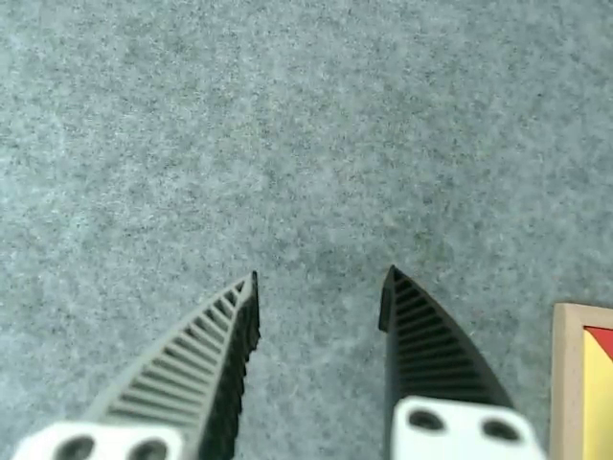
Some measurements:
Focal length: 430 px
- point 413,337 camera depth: 9.8 centimeters
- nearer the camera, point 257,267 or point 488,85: Point 257,267
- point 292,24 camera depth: 20.5 centimeters
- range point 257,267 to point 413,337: 9.8 centimeters
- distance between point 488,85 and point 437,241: 8.4 centimeters
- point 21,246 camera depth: 17.8 centimeters
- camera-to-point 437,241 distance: 20.0 centimeters
